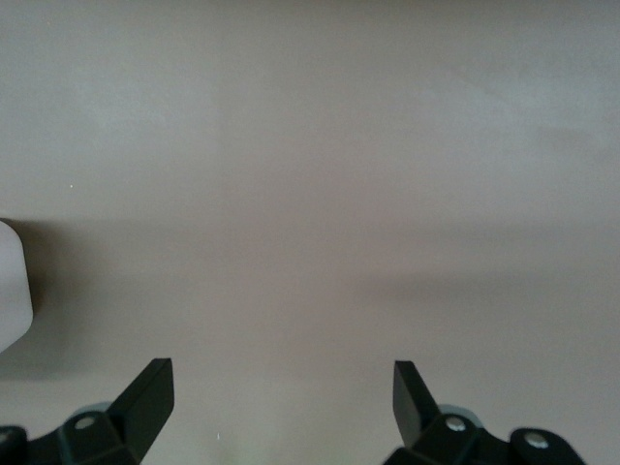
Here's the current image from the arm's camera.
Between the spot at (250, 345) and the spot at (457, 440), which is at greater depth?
The spot at (250, 345)
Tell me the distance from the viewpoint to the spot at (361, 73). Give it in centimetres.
52.3cm
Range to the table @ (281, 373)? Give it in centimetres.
62.3cm
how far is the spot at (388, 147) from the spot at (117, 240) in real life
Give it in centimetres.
43.1cm
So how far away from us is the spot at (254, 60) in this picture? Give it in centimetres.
51.6cm
